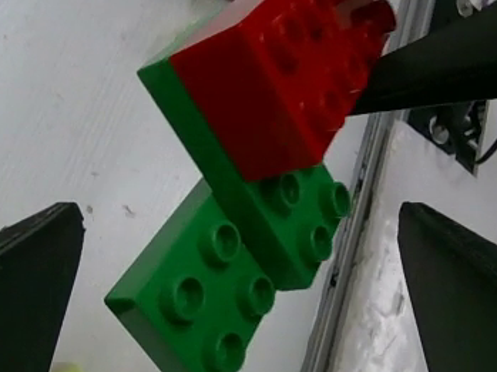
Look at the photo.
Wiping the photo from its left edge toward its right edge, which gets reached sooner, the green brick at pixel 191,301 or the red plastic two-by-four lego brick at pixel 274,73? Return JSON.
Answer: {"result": "the green brick"}
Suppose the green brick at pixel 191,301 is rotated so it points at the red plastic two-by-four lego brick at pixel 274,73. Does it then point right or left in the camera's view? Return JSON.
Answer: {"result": "right"}
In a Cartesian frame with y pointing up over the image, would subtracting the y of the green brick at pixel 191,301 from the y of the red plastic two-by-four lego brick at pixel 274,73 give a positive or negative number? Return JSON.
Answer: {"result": "positive"}
